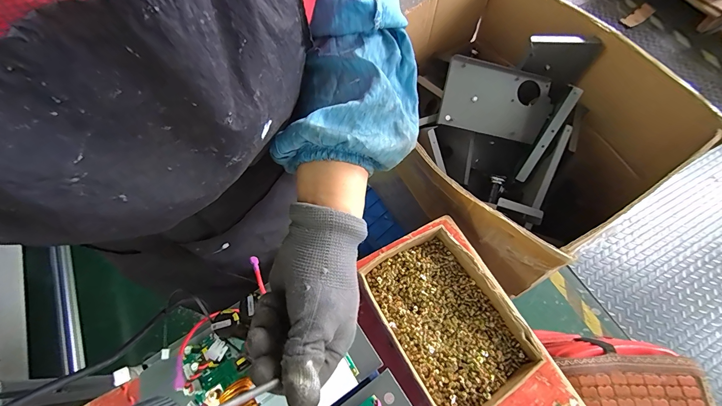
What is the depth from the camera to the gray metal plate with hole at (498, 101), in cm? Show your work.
Edges: (444, 87), (551, 111)
Real size across the view ~ 23.5 cm
Size in the image = sqrt((551 - 444)**2 + (111 - 87)**2) = 110 px
Focal length ~ 320 px
Depth = focal length * real size / size in the image = 320 * 23.5 / 110 = 68.4 cm
